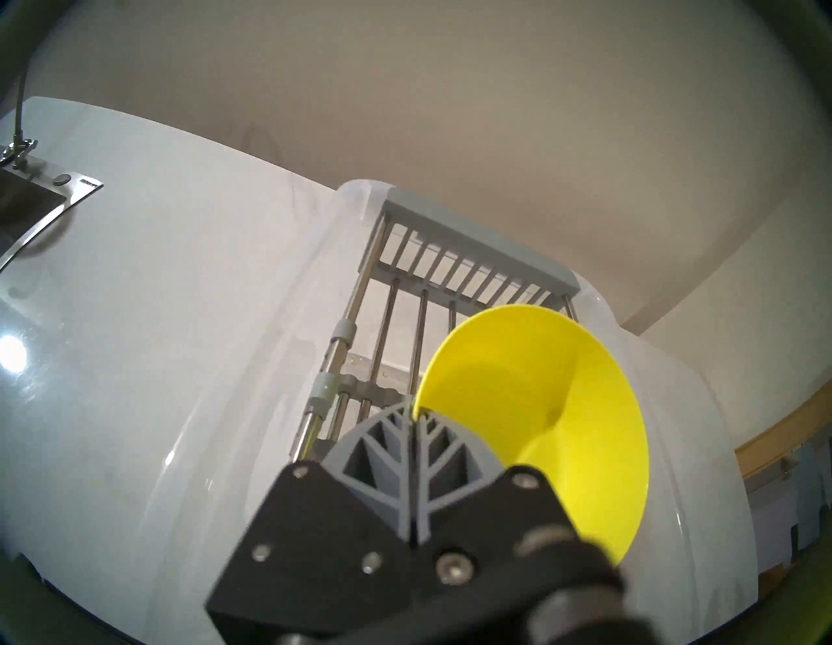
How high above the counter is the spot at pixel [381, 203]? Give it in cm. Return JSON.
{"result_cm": 22.4}

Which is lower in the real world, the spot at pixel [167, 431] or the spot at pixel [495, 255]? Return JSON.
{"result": "spot at pixel [167, 431]"}

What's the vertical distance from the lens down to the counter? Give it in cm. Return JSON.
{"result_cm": 36.1}

